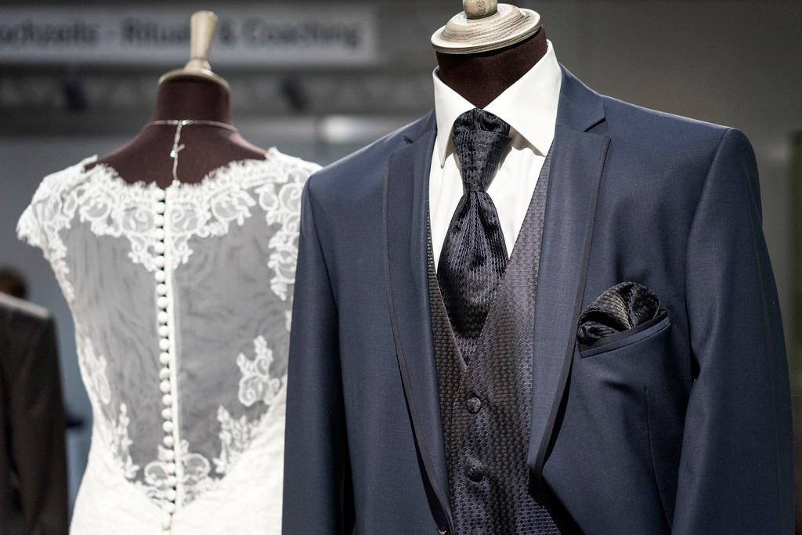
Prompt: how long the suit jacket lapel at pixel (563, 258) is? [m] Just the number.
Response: 0.433

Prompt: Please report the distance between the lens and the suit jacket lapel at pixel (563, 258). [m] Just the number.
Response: 1.364

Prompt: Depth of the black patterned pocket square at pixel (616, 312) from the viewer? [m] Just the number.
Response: 1.326

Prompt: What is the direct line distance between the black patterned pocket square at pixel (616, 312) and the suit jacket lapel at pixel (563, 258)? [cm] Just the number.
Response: 8.6

